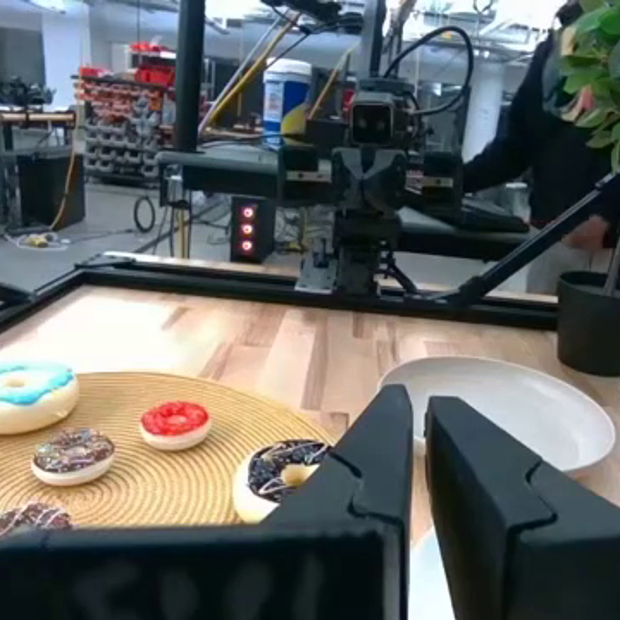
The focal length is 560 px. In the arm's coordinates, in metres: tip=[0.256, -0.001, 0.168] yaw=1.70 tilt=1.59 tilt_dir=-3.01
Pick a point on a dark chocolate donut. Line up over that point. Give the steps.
Dark chocolate donut: at (297, 450)
Going straight down, the gripper lands: below the picture
Error right in the picture ≈ -0.044 m
Error up in the picture ≈ 0.228 m
Picture right, in the arm's axes = (cos(yaw), sin(yaw)) = (cos(1.70), sin(1.70)) = (-0.129, 0.992)
Picture up, in the arm's axes = (-sin(yaw), cos(yaw)) = (-0.992, -0.129)
Move = error right * picture right + error up * picture up = -0.044 * (-0.129, 0.992) + 0.228 * (-0.992, -0.129) = (-0.221, -0.073) m
Target = tip + move = (0.256, -0.001) + (-0.221, -0.073) = (0.035, -0.074) m
Length of the move = sqrt((-0.221)^2 + (-0.073)^2) = 0.233 m
Lined up before moving (within 0.02 m)? 0.233 >= 0.02, so no
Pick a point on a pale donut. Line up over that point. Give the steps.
Pale donut: at (11, 398)
Going straight down, the gripper lands: below the picture
Error right in the picture ≈ -0.268 m
Error up in the picture ≈ 0.279 m
Picture right, in the arm's axes = (cos(yaw), sin(yaw)) = (cos(1.70), sin(1.70)) = (-0.129, 0.992)
Picture up, in the arm's axes = (-sin(yaw), cos(yaw)) = (-0.992, -0.129)
Move = error right * picture right + error up * picture up = -0.268 * (-0.129, 0.992) + 0.279 * (-0.992, -0.129) = (-0.242, -0.302) m
Target = tip + move = (0.256, -0.001) + (-0.242, -0.302) = (0.014, -0.303) m
Length of the move = sqrt((-0.242)^2 + (-0.302)^2) = 0.387 m
Lined up before moving (within 0.02 m)? 0.387 >= 0.02, so no
